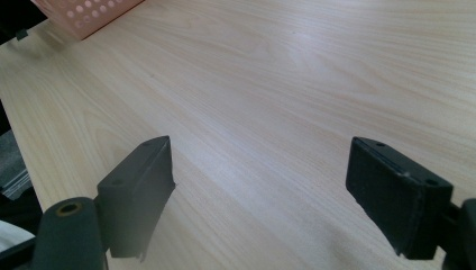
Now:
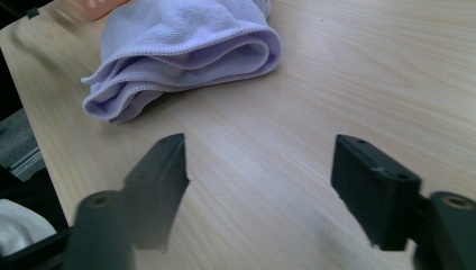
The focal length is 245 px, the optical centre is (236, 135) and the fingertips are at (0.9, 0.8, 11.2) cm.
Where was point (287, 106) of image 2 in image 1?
[260, 115]
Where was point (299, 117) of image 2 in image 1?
[271, 126]
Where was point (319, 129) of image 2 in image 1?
[289, 137]
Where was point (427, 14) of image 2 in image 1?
[386, 24]
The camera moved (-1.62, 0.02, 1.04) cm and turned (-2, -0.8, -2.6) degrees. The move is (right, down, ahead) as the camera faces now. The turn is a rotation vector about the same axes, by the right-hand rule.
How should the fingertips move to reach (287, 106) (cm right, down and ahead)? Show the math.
Match in image 1: (260, 115)
Lens distortion: small
Without the rotation = (260, 115) rotated by (2, 0.8, 2.6) degrees = (265, 108)
Parallax in x = 265 - 287 = -22 px
Pixels from centre = 265 - 236 = 29 px
Depth = (focal length * move right - pixels from centre * move ahead) / parallax = (245 * (-1.62) - 29 * 1.04) / (-22) = (-396.9 - 30.16) / (-22) = -427.06 / (-22) = 19.4 cm
Right of the camera = (x - centre x) * depth / focal length = (287 - 236) * 19.4 / 245 = 4.0 cm
Down from the camera = (y - centre y) * depth / focal length = (106 - 135) * 19.4 / 245 = -2.3 cm
Offset = (right, down, depth) - fingertips = (4.0, -2.3, 19.4) - (0.9, 0.8, 11.2) = (3.1, -3.1, 8.2) cm
Between the fingers? no
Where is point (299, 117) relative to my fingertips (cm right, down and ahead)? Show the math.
Match in image 1: (271, 126)
Lens distortion: small
Without the rotation = (271, 126) rotated by (2, 0.8, 2.6) degrees = (275, 119)
Parallax in x = 275 - 299 = -24 px
Pixels from centre = 275 - 236 = 39 px
Depth = (focal length * move right - pixels from centre * move ahead) / parallax = (245 * (-1.62) - 39 * 1.04) / (-24) = (-396.9 - 40.56) / (-24) = -437.46 / (-24) = 18.2 cm
Right of the camera = (x - centre x) * depth / focal length = (299 - 236) * 18.2 / 245 = 4.7 cm
Down from the camera = (y - centre y) * depth / focal length = (117 - 135) * 18.2 / 245 = -1.3 cm
Offset = (right, down, depth) - fingertips = (4.7, -1.3, 18.2) - (0.9, 0.8, 11.2) = (3.8, -2.1, 7.0) cm
Between the fingers? no
